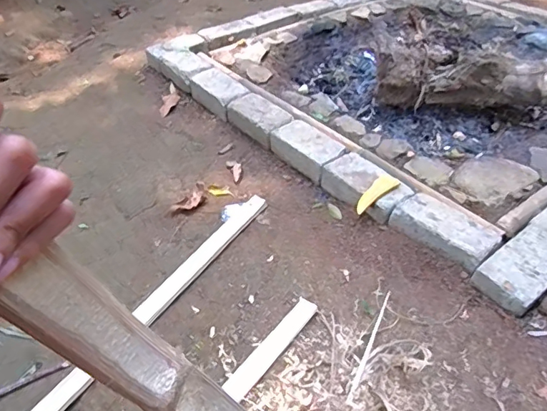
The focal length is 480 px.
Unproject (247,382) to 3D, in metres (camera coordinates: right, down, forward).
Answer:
(-0.045, 0.301, 0.825)

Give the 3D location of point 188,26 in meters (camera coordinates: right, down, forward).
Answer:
(-0.372, -0.778, 2.110)

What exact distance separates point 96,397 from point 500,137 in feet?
4.289

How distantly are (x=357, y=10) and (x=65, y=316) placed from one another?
80.45 inches

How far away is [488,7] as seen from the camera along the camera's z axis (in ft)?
6.700

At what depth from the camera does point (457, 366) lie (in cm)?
82.3

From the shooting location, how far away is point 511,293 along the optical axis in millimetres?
887

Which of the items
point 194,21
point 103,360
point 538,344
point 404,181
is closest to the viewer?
point 103,360

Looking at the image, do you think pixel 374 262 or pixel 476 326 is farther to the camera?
pixel 374 262

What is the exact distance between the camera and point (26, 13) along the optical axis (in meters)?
2.305

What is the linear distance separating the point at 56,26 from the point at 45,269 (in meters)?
2.392

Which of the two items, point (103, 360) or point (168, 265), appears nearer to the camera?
point (103, 360)

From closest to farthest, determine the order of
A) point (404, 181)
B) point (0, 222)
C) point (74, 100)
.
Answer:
point (0, 222) < point (404, 181) < point (74, 100)

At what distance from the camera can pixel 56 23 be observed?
227.0cm

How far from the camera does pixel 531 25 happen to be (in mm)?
1907

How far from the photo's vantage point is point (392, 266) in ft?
3.301

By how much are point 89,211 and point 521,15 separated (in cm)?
183.4

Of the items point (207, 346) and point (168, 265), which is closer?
point (207, 346)

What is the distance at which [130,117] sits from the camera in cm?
155.1

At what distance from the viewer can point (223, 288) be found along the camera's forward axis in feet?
3.282

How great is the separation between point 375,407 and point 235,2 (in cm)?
204.4

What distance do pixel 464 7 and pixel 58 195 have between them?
2.253m

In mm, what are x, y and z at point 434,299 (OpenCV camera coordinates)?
(308, 180, 933)
